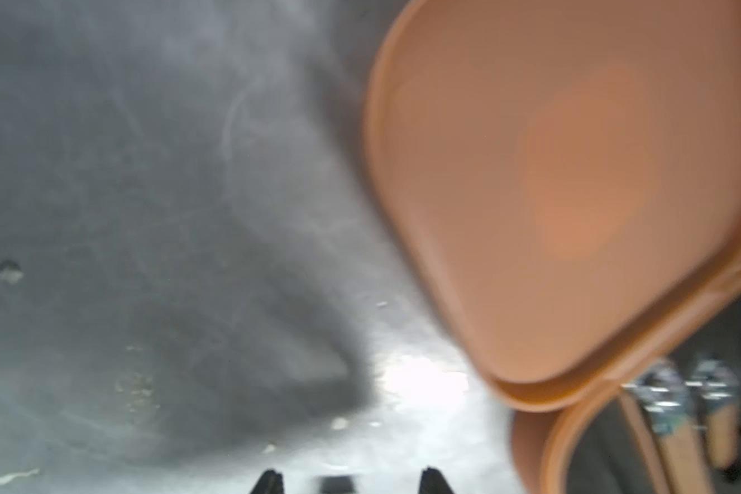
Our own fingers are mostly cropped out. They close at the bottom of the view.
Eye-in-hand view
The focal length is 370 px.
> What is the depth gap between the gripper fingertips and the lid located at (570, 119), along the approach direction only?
35 millimeters.
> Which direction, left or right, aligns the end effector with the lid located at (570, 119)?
Right.
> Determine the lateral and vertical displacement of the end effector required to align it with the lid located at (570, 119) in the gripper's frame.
Right by 52 millimeters and up by 79 millimeters.
